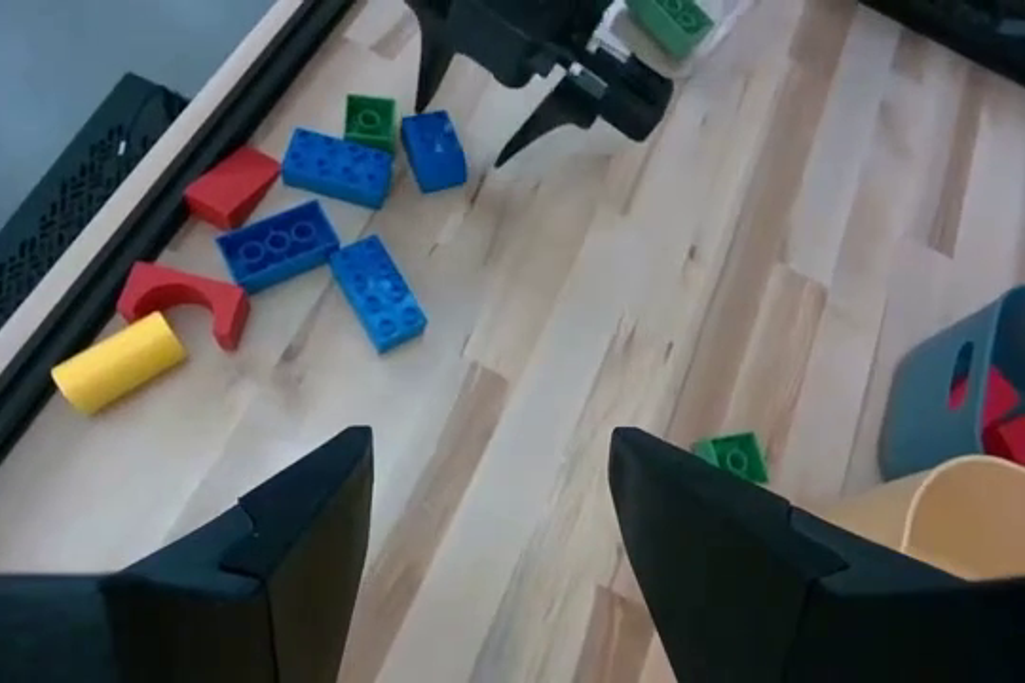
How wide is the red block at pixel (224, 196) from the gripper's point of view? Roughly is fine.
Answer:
0.03 m
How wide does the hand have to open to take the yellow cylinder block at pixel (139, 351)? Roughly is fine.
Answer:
0.03 m
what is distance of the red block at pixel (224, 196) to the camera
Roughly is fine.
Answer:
0.36 m
